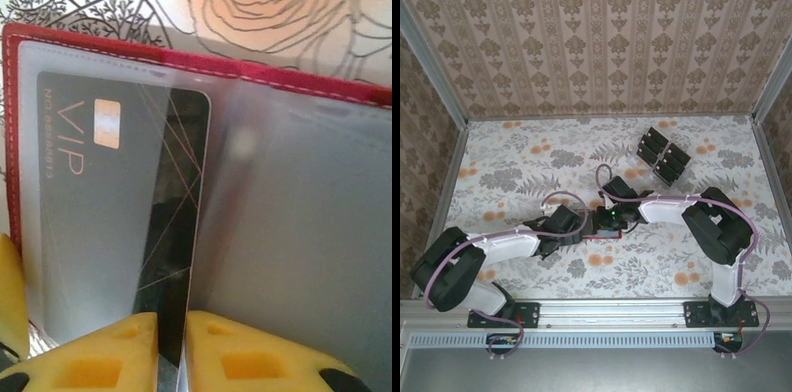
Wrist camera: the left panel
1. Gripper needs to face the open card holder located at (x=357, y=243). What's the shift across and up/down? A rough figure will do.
Right by 3 cm, up by 3 cm.
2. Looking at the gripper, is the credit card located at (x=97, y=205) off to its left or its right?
Left.
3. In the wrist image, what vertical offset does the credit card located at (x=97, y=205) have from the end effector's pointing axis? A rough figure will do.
Up by 2 cm.
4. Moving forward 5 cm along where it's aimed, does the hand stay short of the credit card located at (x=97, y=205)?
No.
